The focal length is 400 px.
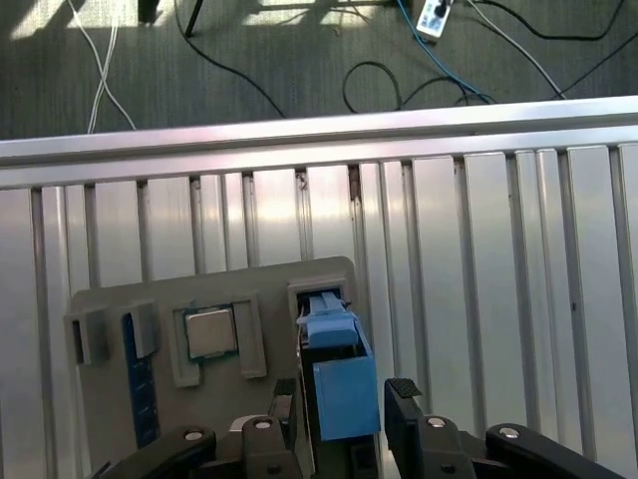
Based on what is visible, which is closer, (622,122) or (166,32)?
(622,122)

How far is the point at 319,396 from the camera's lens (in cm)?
13.4

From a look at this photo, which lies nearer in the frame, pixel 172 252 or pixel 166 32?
pixel 172 252

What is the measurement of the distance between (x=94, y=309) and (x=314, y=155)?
0.628 ft

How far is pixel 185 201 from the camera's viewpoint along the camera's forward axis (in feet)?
0.970

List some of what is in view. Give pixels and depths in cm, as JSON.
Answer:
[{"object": "slatted metal table", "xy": [498, 300], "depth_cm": 29.6}, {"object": "square processor chip", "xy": [211, 332], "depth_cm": 27.4}, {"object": "blue memory stick", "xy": [141, 383], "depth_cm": 26.6}]

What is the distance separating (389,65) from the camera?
1148 millimetres

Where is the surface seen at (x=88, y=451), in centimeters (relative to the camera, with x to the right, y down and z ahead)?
(-16.9, 15.3, 28.9)

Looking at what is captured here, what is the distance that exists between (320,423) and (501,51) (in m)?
1.319

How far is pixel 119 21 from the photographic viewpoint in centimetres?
114.5

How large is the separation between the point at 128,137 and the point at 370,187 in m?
0.185

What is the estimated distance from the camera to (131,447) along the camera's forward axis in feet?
0.913

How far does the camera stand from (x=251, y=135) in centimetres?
29.5

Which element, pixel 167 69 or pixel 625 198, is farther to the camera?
pixel 167 69

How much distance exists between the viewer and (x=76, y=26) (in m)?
1.145

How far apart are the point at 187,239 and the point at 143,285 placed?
0.046 meters

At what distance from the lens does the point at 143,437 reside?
0.261 metres

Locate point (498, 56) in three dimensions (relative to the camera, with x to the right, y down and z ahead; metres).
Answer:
(0.538, -0.553, 1.156)
